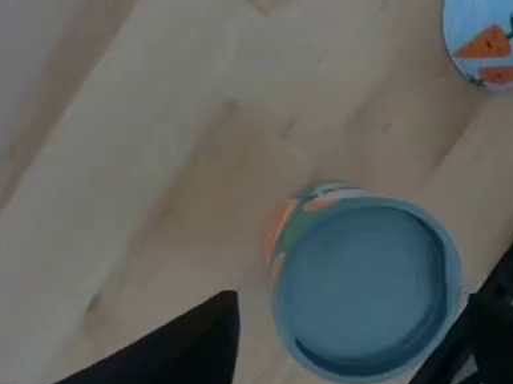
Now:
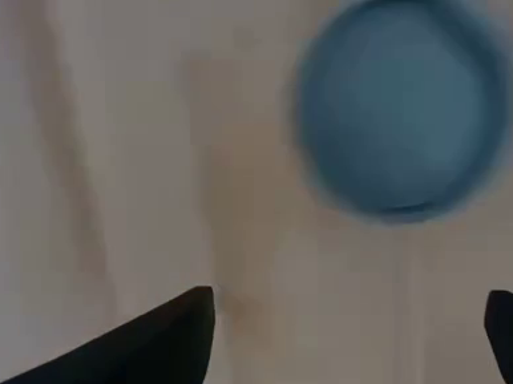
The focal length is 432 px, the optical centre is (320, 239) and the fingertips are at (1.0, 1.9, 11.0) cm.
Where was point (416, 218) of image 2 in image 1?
[303, 359]
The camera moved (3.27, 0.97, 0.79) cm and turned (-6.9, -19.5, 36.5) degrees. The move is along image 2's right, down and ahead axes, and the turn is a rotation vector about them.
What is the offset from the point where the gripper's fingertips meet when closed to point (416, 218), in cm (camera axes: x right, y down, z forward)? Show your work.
Same point in image 1: (303, 359)
Lens distortion: small
Corrected for the turn = (303, 359) rotated by (6.9, 19.5, -36.5) degrees = (507, 253)
Parallax in x = 507 - 416 = 91 px
Pixels from centre = 507 - 320 = 187 px
Depth = (focal length * move right - pixels from centre * move ahead) / parallax = (432 * 3.27 - 187 * 0.79) / 91 = (1412.64 - 147.73) / 91 = 1264.91 / 91 = 13.9 cm
Right of the camera = (x - centre x) * depth / focal length = (416 - 320) * 13.9 / 432 = 3.1 cm
Down from the camera = (y - centre y) * depth / focal length = (218 - 239) * 13.9 / 432 = -0.7 cm
Offset = (right, down, depth) - fingertips = (3.1, -0.7, 13.9) - (1.0, 1.9, 11.0) = (2.1, -2.6, 2.9) cm
If I closed now, would that point be between the fingertips? no
